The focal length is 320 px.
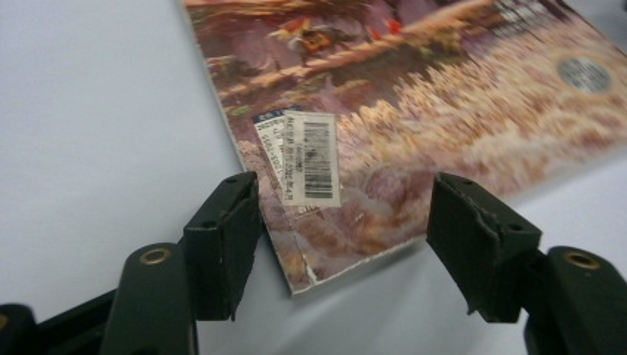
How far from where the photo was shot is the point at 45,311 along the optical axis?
0.090m

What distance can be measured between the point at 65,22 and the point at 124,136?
2.85 inches

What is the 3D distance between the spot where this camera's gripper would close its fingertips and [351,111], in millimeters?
38

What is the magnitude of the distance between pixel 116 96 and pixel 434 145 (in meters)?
0.125

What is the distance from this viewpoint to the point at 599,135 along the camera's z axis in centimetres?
14.1

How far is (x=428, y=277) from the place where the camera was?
0.349 ft

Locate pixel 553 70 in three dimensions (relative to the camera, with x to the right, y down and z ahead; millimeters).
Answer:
(117, -52, 155)

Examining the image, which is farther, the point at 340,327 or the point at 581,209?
the point at 581,209

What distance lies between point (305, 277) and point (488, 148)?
0.293 feet

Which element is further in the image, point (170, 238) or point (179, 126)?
point (179, 126)

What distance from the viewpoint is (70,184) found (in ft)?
0.357

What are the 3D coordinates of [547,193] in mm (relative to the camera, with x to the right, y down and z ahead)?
(94, 6, 127)

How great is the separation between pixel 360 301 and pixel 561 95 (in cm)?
13.6

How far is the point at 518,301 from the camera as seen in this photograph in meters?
0.069

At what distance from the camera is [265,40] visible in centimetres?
14.5

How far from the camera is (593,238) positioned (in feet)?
0.393

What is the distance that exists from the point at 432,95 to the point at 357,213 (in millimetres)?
67

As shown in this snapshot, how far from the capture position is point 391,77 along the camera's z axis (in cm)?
14.3

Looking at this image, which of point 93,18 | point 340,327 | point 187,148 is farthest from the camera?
point 93,18

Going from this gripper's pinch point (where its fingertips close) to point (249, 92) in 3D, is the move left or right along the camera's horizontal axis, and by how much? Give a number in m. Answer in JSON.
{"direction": "left", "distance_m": 0.036}

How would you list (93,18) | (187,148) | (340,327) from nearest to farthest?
(340,327) → (187,148) → (93,18)

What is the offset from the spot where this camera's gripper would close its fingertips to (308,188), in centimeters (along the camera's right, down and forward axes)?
(-1.2, -0.4, 0.3)

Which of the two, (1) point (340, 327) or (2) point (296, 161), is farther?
(2) point (296, 161)

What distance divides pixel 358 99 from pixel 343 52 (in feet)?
0.088

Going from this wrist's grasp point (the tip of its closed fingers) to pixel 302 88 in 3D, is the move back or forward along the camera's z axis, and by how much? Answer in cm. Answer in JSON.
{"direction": "forward", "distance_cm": 2.2}

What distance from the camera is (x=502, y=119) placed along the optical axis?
0.455 ft

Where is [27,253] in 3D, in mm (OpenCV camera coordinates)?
(-87, 23, 97)
